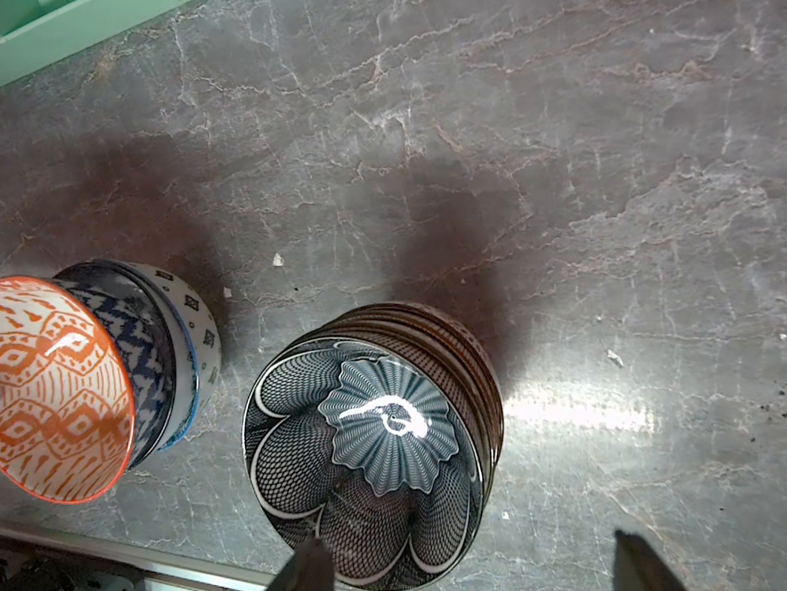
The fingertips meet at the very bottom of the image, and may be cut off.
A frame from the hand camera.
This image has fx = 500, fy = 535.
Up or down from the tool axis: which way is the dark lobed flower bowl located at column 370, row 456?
down
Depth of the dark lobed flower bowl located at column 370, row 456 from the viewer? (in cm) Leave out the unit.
26.6
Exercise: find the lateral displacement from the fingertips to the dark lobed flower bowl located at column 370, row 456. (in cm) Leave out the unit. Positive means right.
-5.3
